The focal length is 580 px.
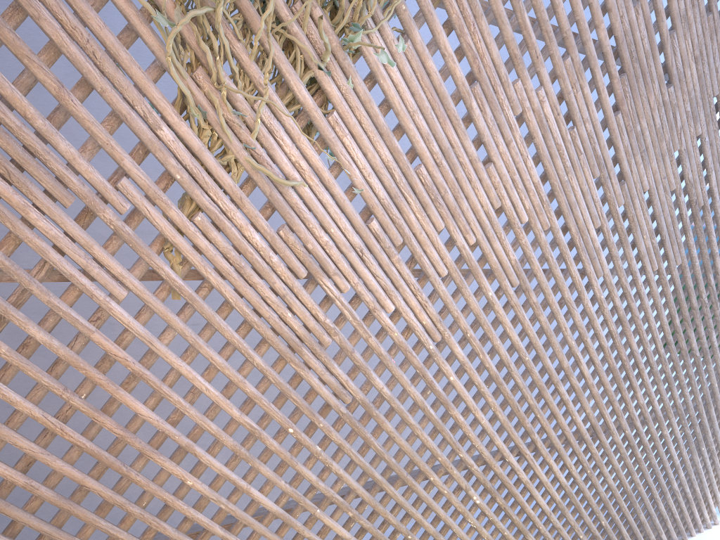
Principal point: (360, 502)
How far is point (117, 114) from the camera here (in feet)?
4.28

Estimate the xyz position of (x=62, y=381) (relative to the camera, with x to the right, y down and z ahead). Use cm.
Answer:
(-140, -57, 272)

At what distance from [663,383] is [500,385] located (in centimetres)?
140

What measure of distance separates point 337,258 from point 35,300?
1609mm

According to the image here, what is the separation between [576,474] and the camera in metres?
2.86

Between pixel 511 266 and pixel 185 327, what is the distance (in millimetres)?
1258

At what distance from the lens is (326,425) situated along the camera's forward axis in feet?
6.22

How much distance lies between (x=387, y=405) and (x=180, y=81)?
2428 millimetres

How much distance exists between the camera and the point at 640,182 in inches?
95.2

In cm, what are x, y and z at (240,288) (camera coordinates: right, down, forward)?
(-33, -59, 158)

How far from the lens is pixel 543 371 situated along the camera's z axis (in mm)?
2543

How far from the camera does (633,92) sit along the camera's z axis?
220cm

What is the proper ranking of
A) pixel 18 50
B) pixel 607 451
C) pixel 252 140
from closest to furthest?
pixel 18 50 < pixel 252 140 < pixel 607 451

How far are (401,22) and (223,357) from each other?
3.44 ft

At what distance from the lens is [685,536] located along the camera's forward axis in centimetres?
389

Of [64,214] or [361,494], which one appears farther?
[361,494]

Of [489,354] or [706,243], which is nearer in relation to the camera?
[489,354]

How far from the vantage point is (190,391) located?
5.46ft

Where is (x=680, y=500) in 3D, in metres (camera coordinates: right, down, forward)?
(2.03, -0.01, 3.66)

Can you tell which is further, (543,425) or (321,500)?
(543,425)

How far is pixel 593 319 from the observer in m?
2.53

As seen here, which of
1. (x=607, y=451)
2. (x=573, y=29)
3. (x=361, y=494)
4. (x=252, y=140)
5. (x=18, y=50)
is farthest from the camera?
(x=573, y=29)

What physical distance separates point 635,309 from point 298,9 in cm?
193
